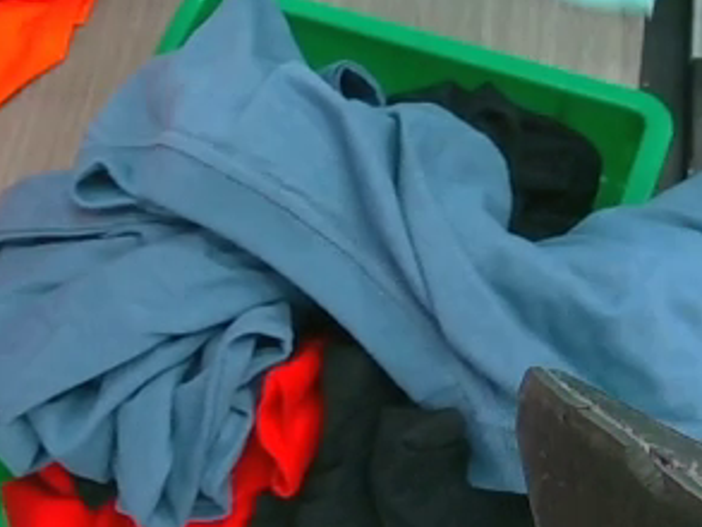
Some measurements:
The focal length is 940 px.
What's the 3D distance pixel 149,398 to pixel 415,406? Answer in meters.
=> 0.094 m
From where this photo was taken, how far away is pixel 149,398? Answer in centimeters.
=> 33.0 cm
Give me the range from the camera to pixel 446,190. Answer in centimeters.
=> 32.3 cm
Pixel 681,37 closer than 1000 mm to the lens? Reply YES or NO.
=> YES
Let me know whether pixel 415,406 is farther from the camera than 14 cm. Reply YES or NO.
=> YES
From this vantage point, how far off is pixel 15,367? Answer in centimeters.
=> 34.0 cm
